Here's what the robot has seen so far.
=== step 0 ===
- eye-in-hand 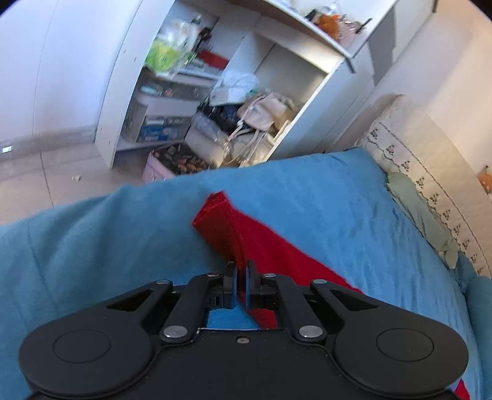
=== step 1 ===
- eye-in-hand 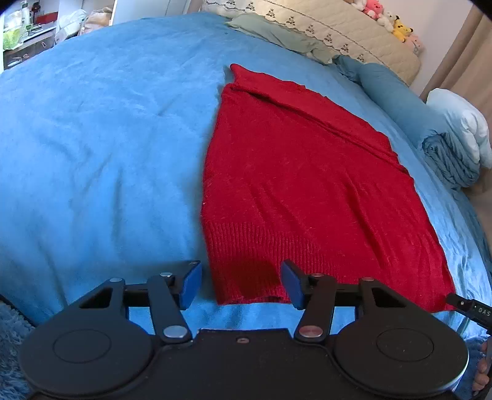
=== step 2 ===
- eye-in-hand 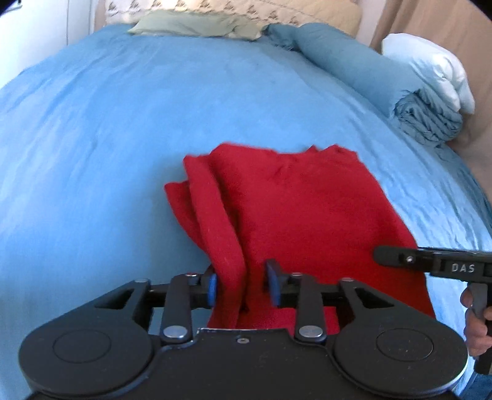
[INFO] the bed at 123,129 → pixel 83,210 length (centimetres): 14.2
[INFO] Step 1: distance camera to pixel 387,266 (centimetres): 22.9
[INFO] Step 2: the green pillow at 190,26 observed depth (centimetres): 86.9
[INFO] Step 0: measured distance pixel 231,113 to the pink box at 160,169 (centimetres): 35.8
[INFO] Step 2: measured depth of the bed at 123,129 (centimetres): 26.6
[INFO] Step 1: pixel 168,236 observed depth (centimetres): 16.5
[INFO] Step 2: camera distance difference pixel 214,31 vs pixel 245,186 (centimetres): 71.6
